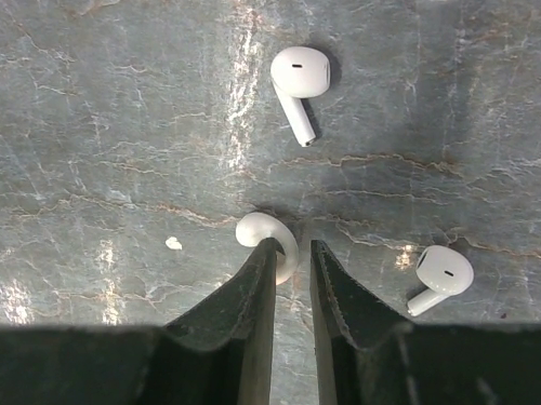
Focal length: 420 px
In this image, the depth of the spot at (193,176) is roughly 0.163 m.
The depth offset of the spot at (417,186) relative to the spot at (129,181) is -0.035 m.
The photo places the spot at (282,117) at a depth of 0.142 m.
